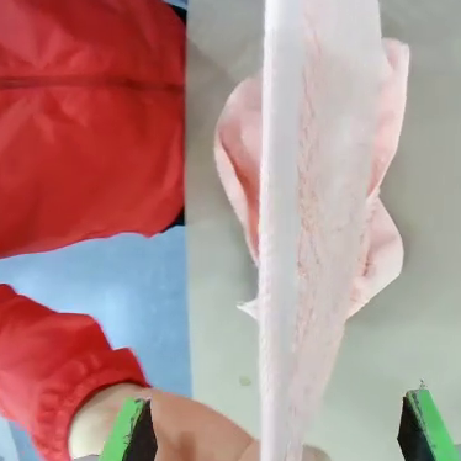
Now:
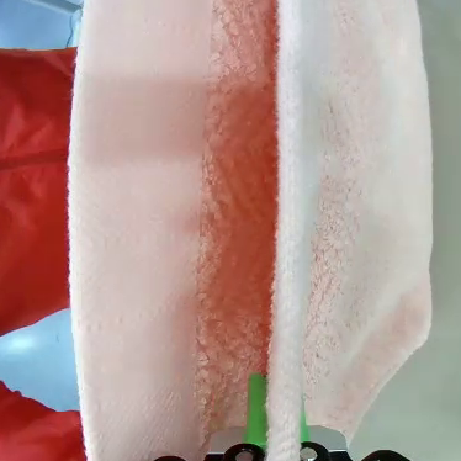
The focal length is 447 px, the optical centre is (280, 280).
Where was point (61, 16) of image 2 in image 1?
hidden
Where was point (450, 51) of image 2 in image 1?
out of view
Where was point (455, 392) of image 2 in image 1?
out of view
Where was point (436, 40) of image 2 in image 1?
out of view
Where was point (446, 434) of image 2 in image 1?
out of view
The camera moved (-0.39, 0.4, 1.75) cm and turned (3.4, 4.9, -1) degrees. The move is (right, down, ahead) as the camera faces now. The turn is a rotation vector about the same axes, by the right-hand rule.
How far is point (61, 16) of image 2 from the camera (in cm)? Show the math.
In image 1: hidden, so can't triangulate
Estimated depth ≈ 165.8 cm
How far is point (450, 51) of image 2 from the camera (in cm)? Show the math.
In image 1: out of view, so can't triangulate
Estimated depth ≈ 42.9 cm
